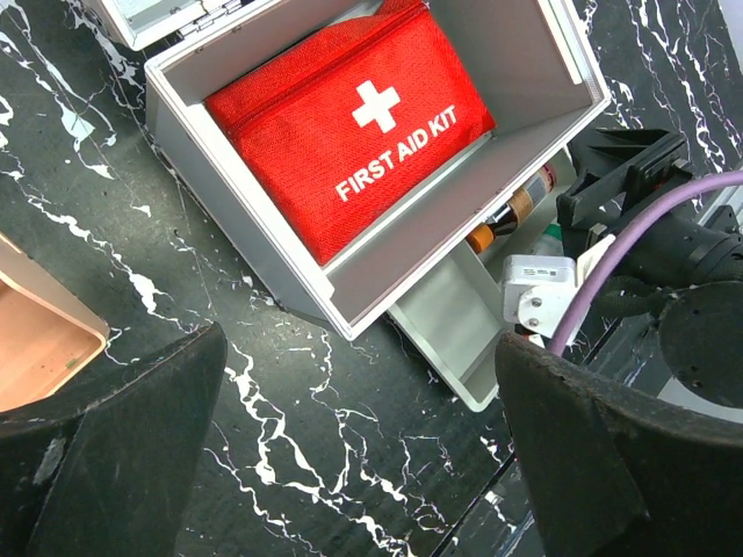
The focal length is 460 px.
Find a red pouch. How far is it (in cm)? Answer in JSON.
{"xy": [352, 116], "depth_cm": 31.9}
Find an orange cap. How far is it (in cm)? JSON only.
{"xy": [485, 238], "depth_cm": 38.0}
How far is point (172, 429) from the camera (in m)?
0.111
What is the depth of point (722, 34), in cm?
56.8
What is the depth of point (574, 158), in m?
0.337
